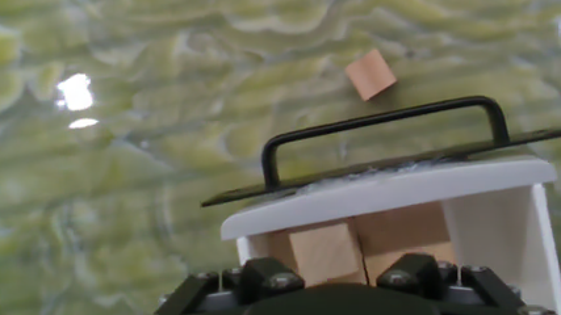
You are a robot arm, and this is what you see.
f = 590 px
Q1. If this photo were flipped top to bottom, would the block at [369, 72] appear to the left or right of the black handle?
A1. left

Q2. Which is horizontally closer to the image's left edge, the black handle or the block at [369, 72]?
A2. the block

